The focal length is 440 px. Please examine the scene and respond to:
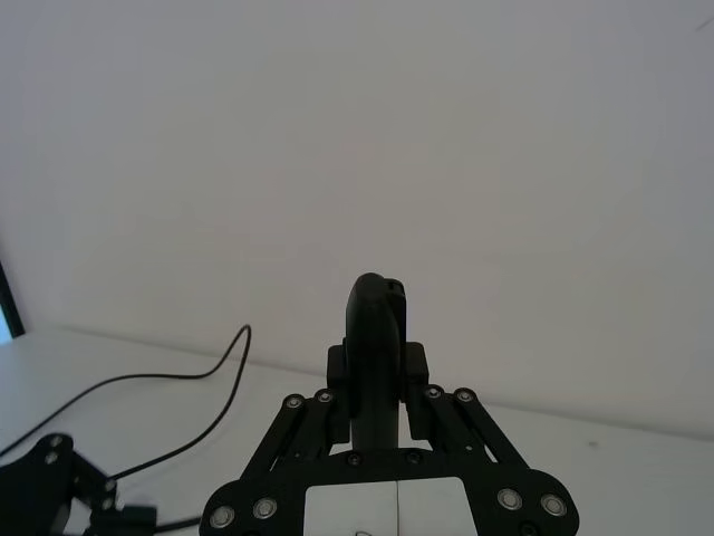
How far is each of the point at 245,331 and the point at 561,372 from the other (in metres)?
0.394

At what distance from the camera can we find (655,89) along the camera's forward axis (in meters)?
0.350

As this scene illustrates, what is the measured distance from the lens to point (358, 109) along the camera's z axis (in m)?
0.438

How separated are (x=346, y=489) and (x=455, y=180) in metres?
0.368

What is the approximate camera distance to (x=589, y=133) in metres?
0.377

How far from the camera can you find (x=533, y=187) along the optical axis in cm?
40.8

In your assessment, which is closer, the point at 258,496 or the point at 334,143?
the point at 258,496

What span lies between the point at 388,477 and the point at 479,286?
1.232 feet

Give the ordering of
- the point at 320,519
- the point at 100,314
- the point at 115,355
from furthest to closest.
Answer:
1. the point at 100,314
2. the point at 115,355
3. the point at 320,519

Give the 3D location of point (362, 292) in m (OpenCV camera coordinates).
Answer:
(0.001, 0.008, 0.152)

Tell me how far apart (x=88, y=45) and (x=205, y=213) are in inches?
9.39

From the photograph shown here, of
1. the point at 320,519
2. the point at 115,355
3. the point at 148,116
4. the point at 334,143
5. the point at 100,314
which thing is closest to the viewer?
the point at 320,519

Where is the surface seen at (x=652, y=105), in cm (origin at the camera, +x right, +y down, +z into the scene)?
(24.0, -13.3, 35.5)

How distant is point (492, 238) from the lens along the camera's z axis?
438 millimetres

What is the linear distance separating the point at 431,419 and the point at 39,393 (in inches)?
22.97

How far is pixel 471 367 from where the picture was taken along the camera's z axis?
0.498m

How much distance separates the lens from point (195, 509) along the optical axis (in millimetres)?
363

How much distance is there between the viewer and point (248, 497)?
4.00 inches

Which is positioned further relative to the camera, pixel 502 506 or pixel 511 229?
pixel 511 229

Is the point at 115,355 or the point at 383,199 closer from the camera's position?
the point at 383,199

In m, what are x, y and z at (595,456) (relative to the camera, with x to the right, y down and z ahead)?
(0.222, 0.177, 0.408)

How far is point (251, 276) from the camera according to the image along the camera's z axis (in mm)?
560

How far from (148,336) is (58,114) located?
331 millimetres
